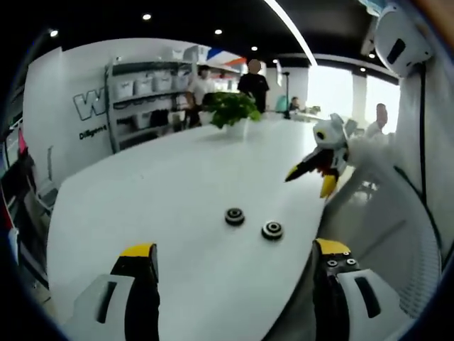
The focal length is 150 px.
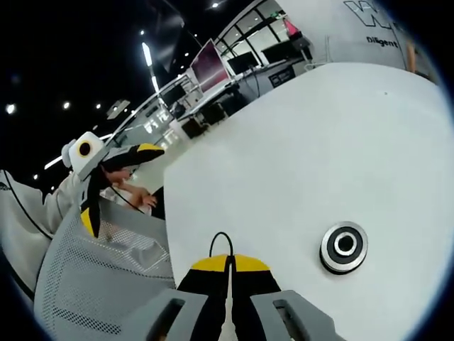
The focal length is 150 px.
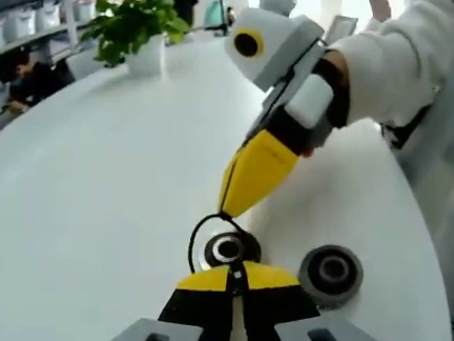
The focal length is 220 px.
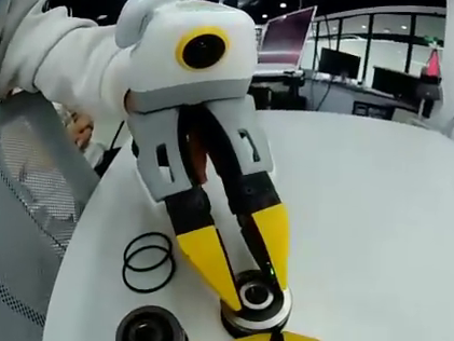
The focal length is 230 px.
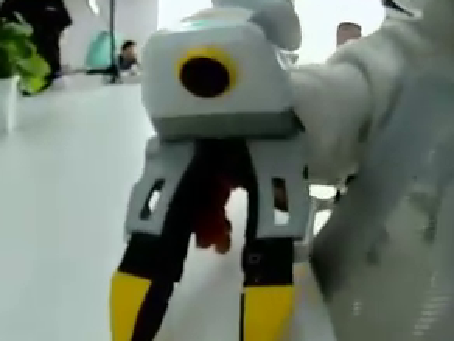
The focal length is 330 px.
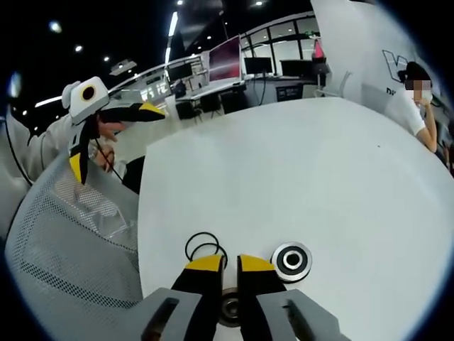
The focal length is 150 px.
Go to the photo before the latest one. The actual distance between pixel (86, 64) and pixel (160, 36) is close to 199.4 cm.
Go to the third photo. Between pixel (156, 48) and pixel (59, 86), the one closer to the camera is pixel (156, 48).
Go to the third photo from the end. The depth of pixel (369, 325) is 10.0 cm.
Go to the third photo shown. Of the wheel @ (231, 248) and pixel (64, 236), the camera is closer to the wheel @ (231, 248).
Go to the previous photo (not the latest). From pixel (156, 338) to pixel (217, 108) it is 12.5 cm.
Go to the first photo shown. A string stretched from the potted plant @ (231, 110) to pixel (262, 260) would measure 79.7 cm.
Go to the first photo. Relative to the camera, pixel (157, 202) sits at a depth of 38.0 cm.
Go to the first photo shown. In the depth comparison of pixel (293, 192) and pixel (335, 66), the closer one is pixel (293, 192).
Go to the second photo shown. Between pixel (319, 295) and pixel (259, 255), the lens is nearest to pixel (319, 295).
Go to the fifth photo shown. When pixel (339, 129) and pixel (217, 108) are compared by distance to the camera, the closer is pixel (217, 108).
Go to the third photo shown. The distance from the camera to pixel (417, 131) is 19.3 cm.
